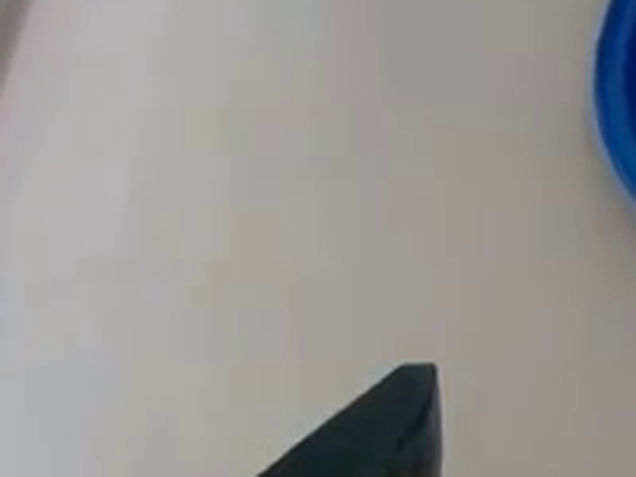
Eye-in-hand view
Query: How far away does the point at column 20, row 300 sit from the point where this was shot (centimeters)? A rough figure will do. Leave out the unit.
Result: 42
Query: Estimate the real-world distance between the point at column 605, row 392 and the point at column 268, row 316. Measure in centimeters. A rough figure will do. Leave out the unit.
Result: 12
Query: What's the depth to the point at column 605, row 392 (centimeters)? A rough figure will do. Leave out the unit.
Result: 32
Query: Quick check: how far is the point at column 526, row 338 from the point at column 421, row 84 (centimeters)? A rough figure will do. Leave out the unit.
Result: 10
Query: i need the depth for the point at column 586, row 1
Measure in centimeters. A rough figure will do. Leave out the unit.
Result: 35
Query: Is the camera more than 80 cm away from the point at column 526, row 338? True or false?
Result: False.
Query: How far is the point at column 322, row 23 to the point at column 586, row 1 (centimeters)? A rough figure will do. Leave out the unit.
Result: 10
